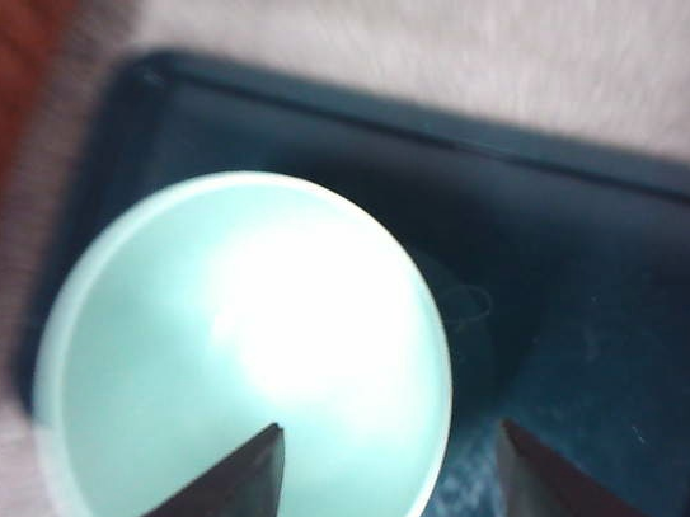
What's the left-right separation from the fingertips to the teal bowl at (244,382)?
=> left by 5.3 centimetres
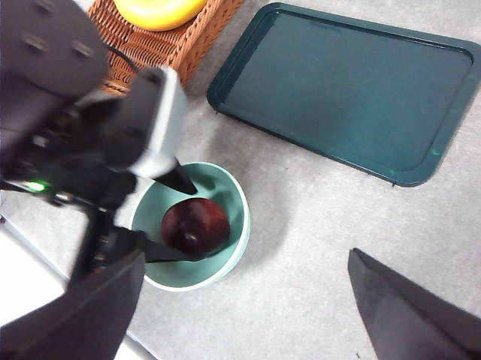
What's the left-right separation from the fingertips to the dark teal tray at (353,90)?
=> right by 11.3 centimetres
